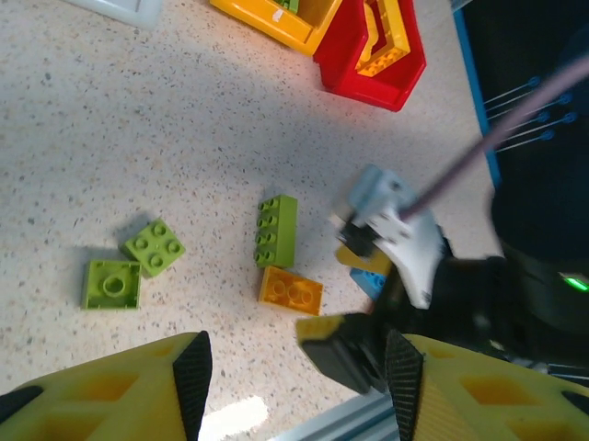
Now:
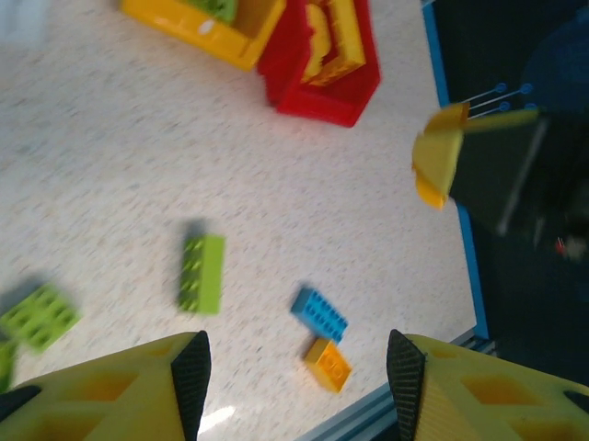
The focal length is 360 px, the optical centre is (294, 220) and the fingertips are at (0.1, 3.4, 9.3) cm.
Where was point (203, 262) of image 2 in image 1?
[278, 219]
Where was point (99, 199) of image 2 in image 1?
[192, 158]
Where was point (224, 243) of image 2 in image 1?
[296, 204]
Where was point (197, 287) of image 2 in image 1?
[274, 240]
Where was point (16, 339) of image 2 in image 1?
[137, 261]
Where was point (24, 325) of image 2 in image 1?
[143, 250]
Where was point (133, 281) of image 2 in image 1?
[220, 230]
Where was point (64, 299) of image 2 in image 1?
[171, 234]
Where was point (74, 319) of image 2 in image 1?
[179, 251]
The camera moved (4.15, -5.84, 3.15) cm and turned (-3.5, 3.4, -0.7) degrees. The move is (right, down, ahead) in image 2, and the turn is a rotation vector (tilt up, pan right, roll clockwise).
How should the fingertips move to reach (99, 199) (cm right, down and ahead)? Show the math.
Match in image 1: (192, 158)
Lens distortion: small
Without the rotation = (192, 158) rotated by (3.5, -3.4, 0.7) degrees = (168, 132)
Shift in x = 168 - 99 = 69 px
Pixels from centre = 168 - 294 = -126 px
Depth = (focal length * move right - pixels from centre * move ahead) / shift = (360 * 4.15 - (-126) * 3.15) / 69 = (1494 - (-396.9)) / 69 = 1890.9 / 69 = 27.4 cm
Right of the camera: about -15.0 cm
Down from the camera: about -1.6 cm
From the fingertips = (right, down, depth) - fingertips = (-15.0, -1.6, 27.4) - (0.1, 3.4, 9.3) = (-15.1, -5.0, 18.1) cm
Is that point where the fingertips would close? no
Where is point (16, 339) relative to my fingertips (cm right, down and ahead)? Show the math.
Match in image 1: (137, 261)
Lens distortion: small
Without the rotation = (137, 261) rotated by (3.5, -3.4, 0.7) degrees = (111, 238)
Shift in y = 238 - 339 = -101 px
Pixels from centre = 238 - 220 = 18 px
Depth = (focal length * move down - pixels from centre * move ahead) / shift = (360 * (-5.84) - 18 * 3.15) / (-101) = (-2102.4 - 56.7) / (-101) = -2159.1 / (-101) = 21.4 cm
Right of the camera: about -16.8 cm
Down from the camera: about 7.2 cm
From the fingertips = (right, down, depth) - fingertips = (-16.8, 7.2, 21.4) - (0.1, 3.4, 9.3) = (-16.9, 3.8, 12.1) cm
Is that point where the fingertips would close? no
